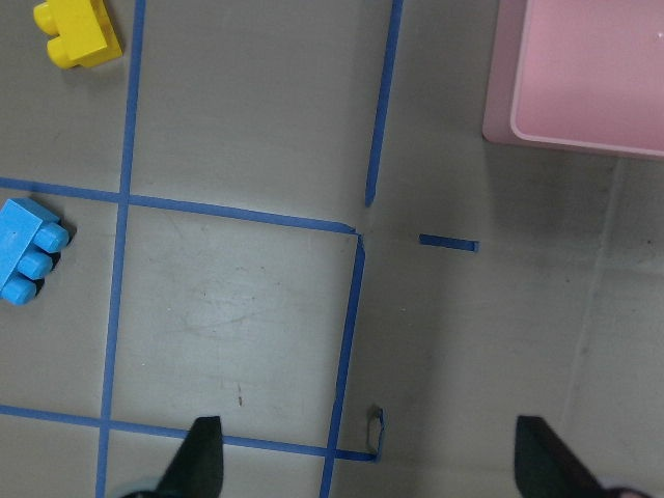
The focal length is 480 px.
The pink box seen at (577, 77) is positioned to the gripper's right.
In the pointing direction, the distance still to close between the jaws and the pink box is 327 mm.
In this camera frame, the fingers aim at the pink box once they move up.
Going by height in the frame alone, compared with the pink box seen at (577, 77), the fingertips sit lower.
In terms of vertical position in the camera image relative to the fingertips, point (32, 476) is further down.
